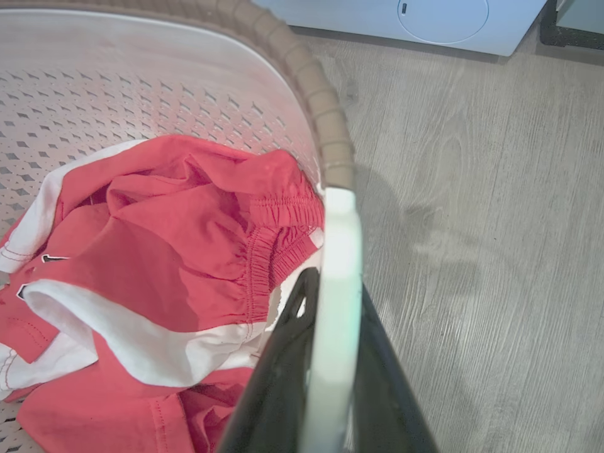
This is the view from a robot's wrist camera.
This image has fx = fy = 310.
Which one's nearer, point (533, 243) or point (168, 436)? Format: JSON -> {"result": "point (168, 436)"}
Could you figure out which of point (494, 258) and point (165, 178) is farther away? Format: JSON -> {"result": "point (494, 258)"}
distance from camera to point (542, 42), in centimeters? Format: JSON -> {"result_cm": 40.0}
How far into the scene is point (98, 238), counting from the camera, in centimeters? Format: JSON -> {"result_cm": 16.2}
Roughly how far is point (533, 243) from point (168, 436) in the actual scene, in centimeters? Format: JSON -> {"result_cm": 47.9}
distance from camera to point (299, 242), in centimeters? Format: JSON -> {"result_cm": 18.4}
